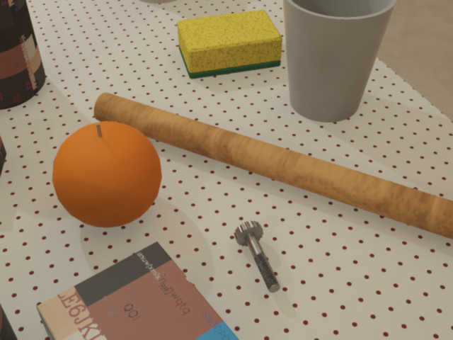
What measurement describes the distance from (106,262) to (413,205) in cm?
20.8

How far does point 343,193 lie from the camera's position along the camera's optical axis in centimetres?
40.1

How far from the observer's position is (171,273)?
13.23 inches

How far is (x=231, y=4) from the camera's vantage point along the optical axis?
0.64m

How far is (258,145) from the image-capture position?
1.394 ft

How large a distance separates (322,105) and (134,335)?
252 mm

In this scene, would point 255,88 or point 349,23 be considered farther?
point 255,88

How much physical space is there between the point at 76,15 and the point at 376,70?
0.32m

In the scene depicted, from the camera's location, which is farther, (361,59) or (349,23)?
(361,59)

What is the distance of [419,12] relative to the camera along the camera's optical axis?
6.420 ft

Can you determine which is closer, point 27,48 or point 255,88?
point 27,48

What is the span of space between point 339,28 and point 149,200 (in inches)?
7.16

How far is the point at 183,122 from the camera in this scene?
1.462 feet

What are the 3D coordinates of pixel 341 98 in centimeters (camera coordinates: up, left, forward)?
(5.8, -9.3, 46.5)

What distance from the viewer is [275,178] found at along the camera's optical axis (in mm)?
422

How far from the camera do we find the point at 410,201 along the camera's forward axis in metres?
0.39

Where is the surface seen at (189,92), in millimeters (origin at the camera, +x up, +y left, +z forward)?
(70, 34, 517)
